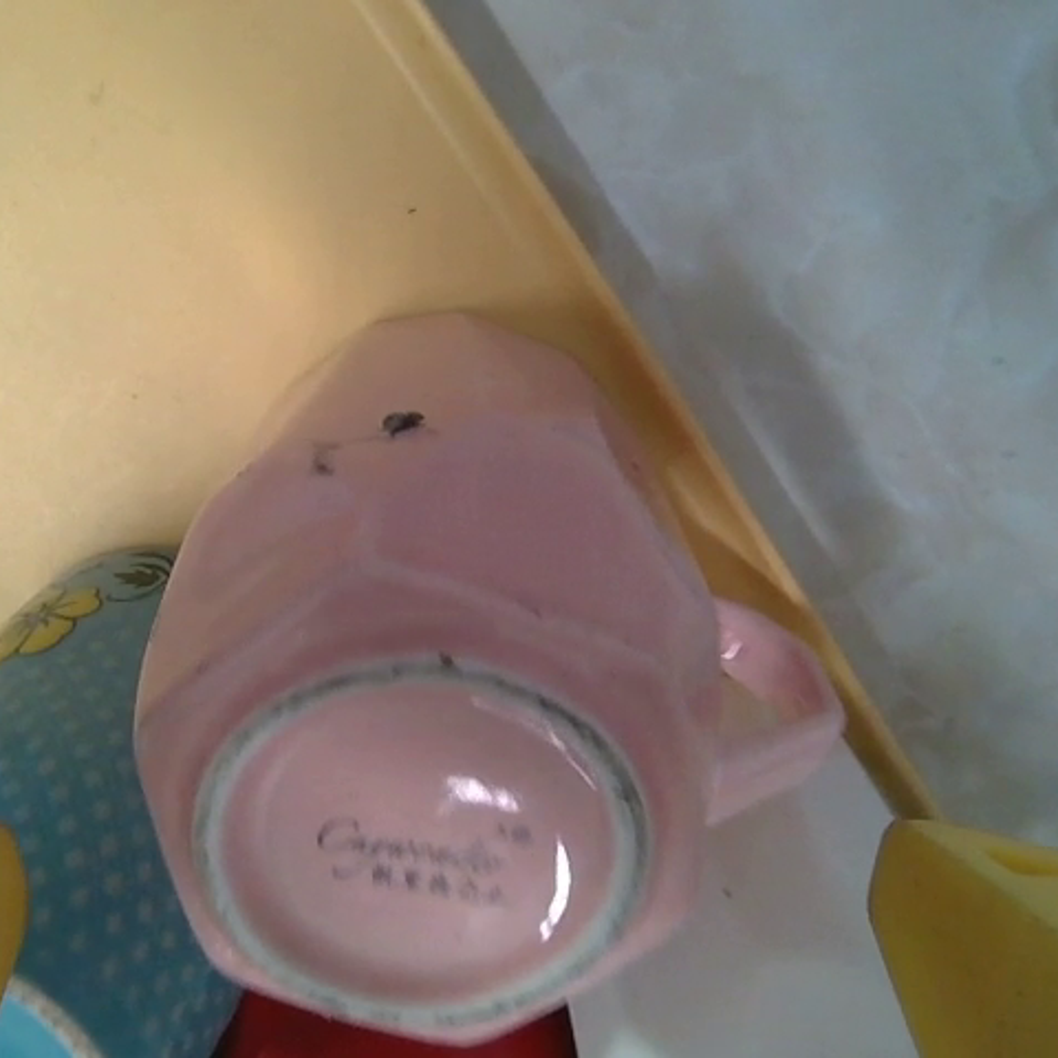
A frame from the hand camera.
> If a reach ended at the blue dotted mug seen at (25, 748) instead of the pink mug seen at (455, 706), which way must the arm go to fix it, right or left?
right
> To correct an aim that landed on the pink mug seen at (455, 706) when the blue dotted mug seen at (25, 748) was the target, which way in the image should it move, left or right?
left
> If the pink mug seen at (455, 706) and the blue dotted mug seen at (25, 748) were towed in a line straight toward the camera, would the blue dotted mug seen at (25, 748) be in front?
no
